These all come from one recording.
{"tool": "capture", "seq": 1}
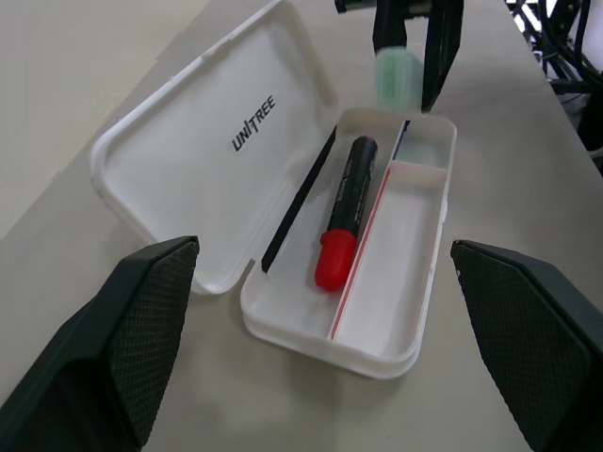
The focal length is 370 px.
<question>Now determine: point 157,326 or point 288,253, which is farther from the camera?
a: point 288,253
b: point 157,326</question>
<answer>a: point 288,253</answer>
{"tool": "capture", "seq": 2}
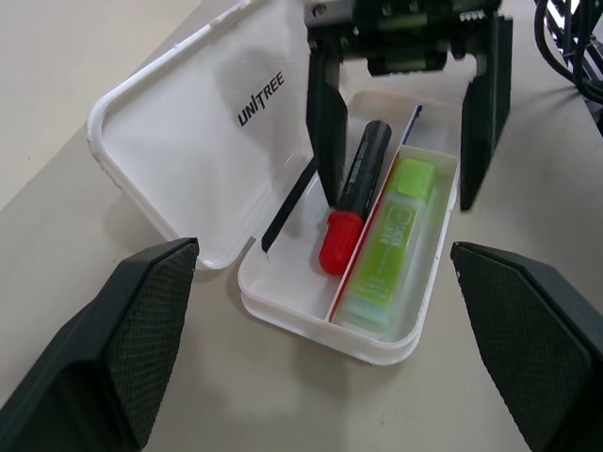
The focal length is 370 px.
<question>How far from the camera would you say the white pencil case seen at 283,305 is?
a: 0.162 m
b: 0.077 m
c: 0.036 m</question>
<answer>a: 0.162 m</answer>
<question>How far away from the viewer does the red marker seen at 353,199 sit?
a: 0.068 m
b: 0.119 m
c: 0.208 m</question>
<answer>c: 0.208 m</answer>
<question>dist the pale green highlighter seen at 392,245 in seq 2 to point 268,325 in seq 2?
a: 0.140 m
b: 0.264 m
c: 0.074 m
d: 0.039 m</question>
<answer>c: 0.074 m</answer>
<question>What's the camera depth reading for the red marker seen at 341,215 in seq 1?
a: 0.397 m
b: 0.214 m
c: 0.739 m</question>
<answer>b: 0.214 m</answer>
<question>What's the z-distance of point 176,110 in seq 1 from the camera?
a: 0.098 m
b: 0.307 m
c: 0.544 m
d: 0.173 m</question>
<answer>d: 0.173 m</answer>
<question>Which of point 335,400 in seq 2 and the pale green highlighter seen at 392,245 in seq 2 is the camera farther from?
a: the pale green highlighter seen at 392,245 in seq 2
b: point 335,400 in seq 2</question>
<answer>a: the pale green highlighter seen at 392,245 in seq 2</answer>
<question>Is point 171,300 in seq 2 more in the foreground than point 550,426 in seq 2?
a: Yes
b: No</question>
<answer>b: No</answer>
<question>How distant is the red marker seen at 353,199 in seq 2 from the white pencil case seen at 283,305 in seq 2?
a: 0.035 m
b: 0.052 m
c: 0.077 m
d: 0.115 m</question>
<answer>c: 0.077 m</answer>
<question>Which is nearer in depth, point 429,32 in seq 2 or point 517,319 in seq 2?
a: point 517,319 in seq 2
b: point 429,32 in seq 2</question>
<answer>a: point 517,319 in seq 2</answer>
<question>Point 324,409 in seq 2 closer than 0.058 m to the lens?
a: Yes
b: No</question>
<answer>b: No</answer>
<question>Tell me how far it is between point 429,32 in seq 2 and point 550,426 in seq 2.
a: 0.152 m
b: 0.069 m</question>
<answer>a: 0.152 m</answer>
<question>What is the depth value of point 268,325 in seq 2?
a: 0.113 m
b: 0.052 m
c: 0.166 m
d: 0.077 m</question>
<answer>c: 0.166 m</answer>
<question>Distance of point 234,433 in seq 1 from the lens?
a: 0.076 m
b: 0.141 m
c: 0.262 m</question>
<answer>b: 0.141 m</answer>
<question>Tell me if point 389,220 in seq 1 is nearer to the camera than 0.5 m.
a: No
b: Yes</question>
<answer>b: Yes</answer>
